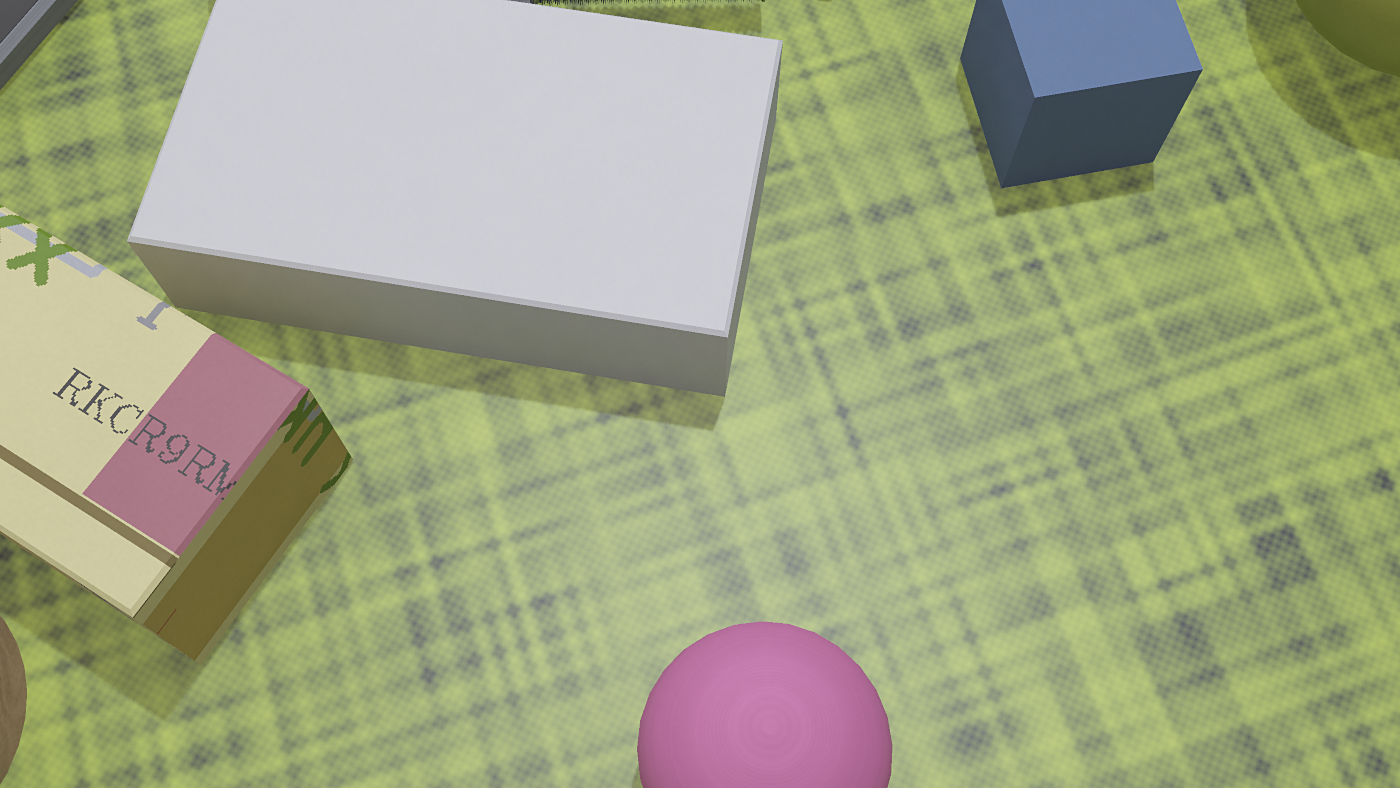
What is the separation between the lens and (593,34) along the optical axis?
28.2 centimetres

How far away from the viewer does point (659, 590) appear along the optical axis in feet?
0.882

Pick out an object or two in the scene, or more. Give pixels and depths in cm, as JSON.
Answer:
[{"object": "box", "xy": [470, 181], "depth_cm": 26.9}]

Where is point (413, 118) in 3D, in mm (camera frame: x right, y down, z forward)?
(-53, -51, 274)

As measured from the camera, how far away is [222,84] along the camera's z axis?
277 mm

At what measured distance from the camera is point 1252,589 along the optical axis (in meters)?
0.269

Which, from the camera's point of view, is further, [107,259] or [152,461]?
[107,259]

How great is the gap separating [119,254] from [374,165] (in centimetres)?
6.3

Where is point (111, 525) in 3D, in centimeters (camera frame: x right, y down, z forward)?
(-9.4, 2.1, 23.6)

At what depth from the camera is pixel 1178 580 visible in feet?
0.885

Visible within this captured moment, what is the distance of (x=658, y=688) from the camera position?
233mm

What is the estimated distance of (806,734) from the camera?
0.718 feet

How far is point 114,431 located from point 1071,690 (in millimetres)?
170

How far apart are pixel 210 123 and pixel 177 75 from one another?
1.82 inches

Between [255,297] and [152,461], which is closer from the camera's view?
[152,461]

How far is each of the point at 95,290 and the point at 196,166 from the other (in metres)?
0.032

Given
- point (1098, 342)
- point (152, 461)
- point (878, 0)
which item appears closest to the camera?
point (152, 461)

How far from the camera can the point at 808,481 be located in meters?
0.277
